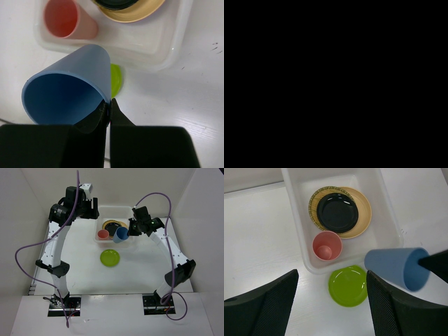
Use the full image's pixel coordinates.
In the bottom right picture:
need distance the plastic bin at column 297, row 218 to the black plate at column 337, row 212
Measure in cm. About 16.6 cm.
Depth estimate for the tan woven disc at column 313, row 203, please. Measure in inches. Its depth is about 20.8 in.
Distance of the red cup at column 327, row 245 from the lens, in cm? It's about 53.3 cm away.
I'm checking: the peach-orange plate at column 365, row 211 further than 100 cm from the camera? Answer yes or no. No.
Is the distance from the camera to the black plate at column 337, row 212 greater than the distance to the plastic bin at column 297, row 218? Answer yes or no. Yes.
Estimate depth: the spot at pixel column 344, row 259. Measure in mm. Around 554 mm.
